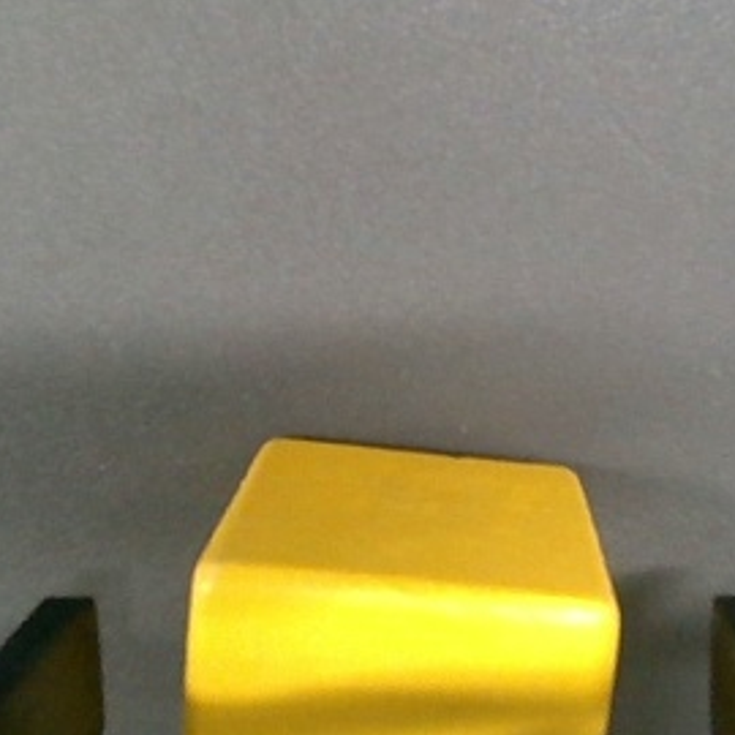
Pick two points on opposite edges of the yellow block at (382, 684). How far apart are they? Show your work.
Actual size ≈ 4.8 cm
Opposite edges: (185, 673), (607, 697)
Size in the image = √((607 − 185)² + (697 − 673)²) = 423 px
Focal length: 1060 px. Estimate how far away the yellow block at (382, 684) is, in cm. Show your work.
Distance from the camera = focal length × actual size ÷ size in the image = 1060 × 4.8 ÷ 423 = 12.0 cm
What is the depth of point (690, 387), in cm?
16.6
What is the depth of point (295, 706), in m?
0.12
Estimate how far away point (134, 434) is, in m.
0.17
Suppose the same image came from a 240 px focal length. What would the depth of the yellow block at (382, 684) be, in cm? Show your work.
Distance from the camera = focal length × actual size ÷ size in the image = 240 × 4.8 ÷ 423 = 2.7 cm
